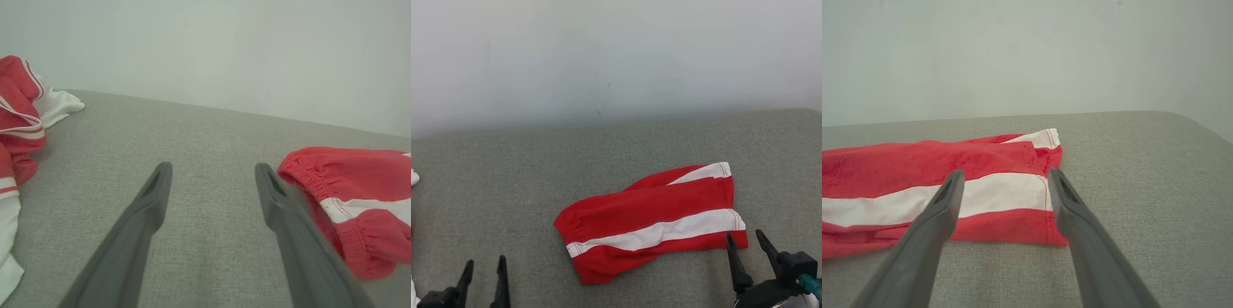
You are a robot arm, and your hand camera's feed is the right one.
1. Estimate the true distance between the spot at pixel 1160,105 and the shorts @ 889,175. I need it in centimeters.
72.0
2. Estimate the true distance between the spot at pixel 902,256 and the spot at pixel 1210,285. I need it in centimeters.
22.6
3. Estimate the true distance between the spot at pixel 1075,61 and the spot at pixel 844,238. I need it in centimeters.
61.0
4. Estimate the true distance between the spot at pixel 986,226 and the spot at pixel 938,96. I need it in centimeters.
55.1
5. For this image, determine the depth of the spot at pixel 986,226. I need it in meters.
0.184
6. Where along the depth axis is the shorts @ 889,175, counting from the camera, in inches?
8.0
